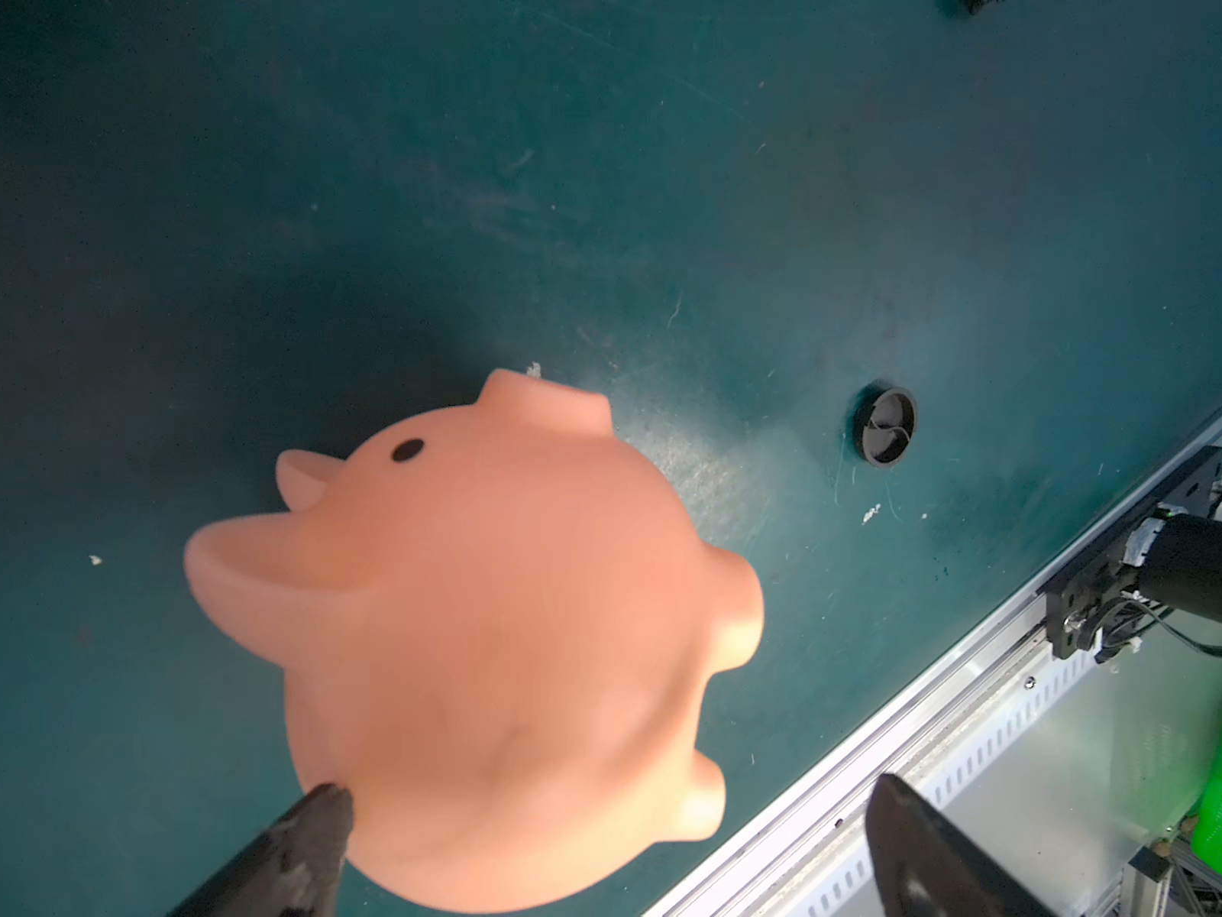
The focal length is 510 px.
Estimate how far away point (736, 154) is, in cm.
18.2
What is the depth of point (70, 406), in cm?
12.9
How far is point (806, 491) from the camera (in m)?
0.241
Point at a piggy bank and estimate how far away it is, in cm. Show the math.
Position in the image: (489, 600)
Opposite edges: (386, 429), (630, 858)
Apparent size = sqrt((630 - 386)^2 + (858 - 429)^2) = 494 px
True size ≈ 9.8 cm
Depth = focal length * true size / apparent size = 510 * 9.8 / 494 = 10.1 cm
